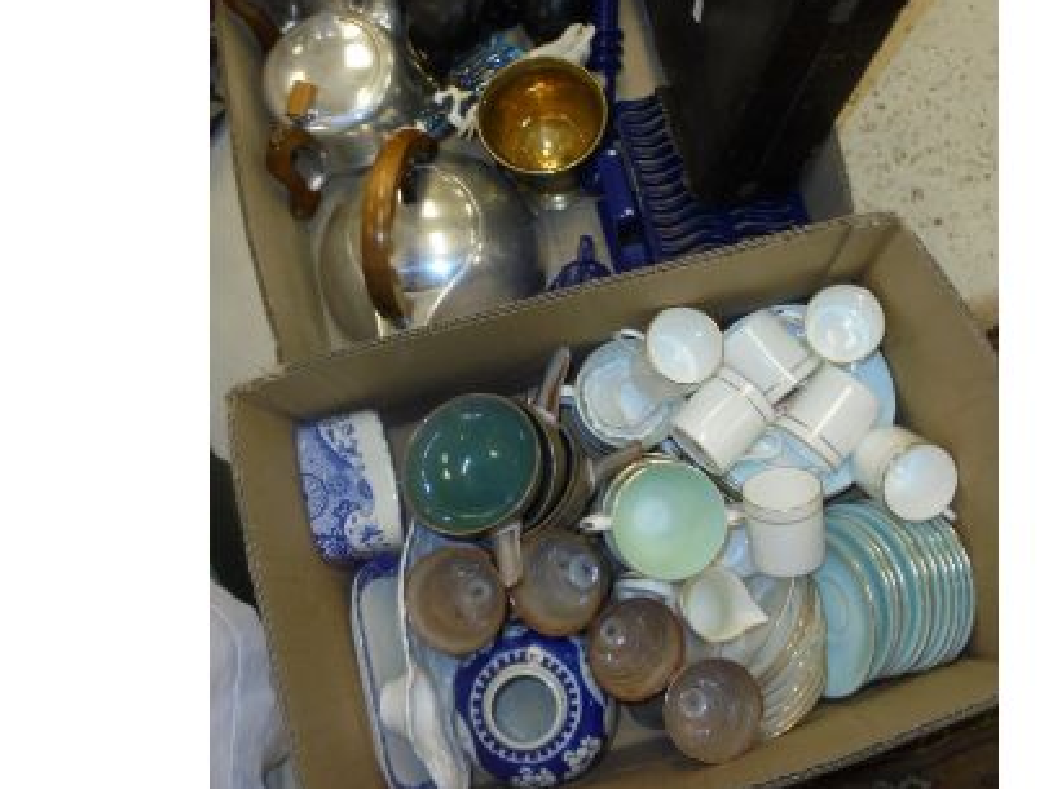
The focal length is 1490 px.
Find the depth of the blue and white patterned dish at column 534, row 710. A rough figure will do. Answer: I'd estimate 1122 mm.
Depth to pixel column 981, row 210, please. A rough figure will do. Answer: Roughly 1382 mm from the viewpoint.
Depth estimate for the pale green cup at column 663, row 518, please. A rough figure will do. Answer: Roughly 1121 mm from the viewpoint.
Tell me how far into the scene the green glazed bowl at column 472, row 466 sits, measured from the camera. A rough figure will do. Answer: The camera is 1108 mm from the green glazed bowl at column 472, row 466.
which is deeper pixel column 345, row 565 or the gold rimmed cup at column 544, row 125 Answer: It's the gold rimmed cup at column 544, row 125.
